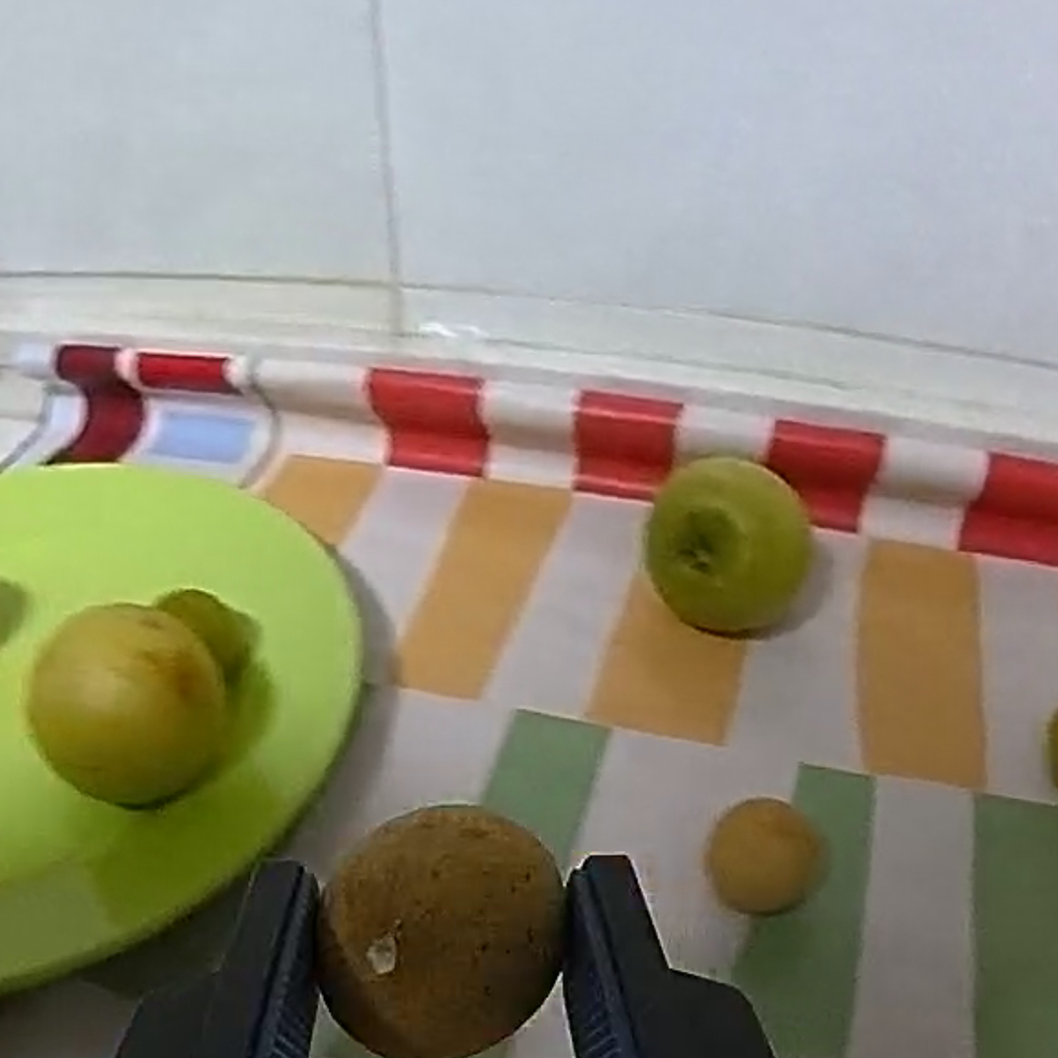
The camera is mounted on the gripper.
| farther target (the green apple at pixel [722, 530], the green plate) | The green apple. |
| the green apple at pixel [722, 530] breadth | 48 mm. |
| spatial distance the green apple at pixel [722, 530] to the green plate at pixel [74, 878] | 191 mm. |
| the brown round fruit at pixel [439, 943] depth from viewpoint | 106 mm. |
